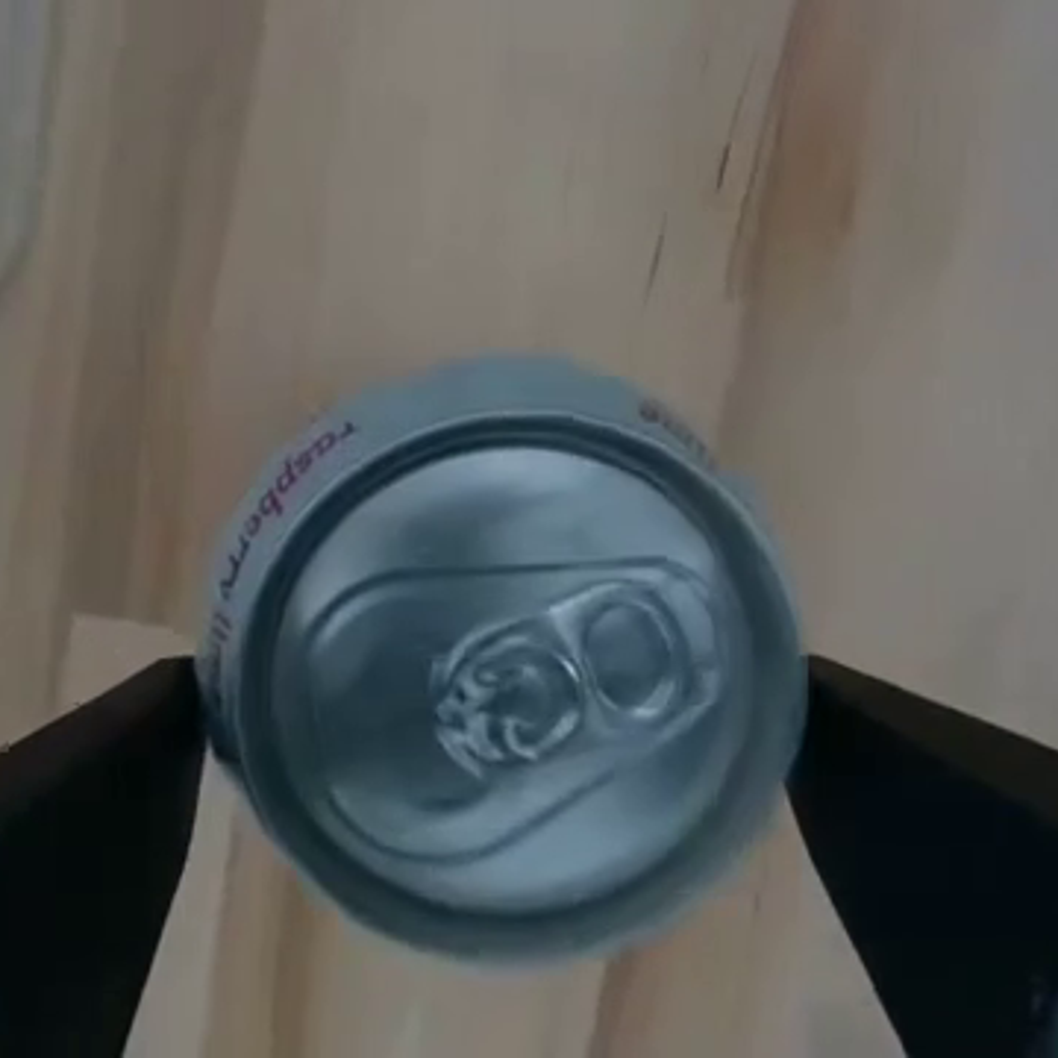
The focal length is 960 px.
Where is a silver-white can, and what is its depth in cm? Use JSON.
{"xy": [498, 662], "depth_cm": 9.0}
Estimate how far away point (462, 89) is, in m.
0.200
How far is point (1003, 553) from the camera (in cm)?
21.8
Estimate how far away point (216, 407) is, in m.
0.206
